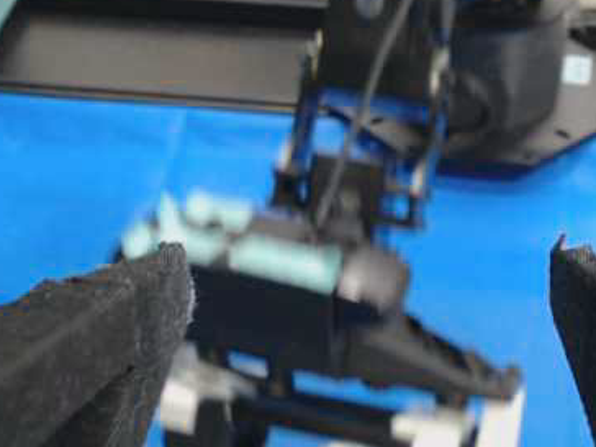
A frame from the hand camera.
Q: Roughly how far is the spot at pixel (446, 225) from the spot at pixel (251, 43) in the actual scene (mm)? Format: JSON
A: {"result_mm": 296}
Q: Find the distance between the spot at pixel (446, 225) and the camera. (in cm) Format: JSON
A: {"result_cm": 65.7}
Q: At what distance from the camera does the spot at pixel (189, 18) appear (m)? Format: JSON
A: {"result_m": 0.912}
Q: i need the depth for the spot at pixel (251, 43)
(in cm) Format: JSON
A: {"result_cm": 87.4}
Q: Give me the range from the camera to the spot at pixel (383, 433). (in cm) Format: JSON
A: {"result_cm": 35.2}
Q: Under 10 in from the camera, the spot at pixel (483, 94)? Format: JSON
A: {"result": false}
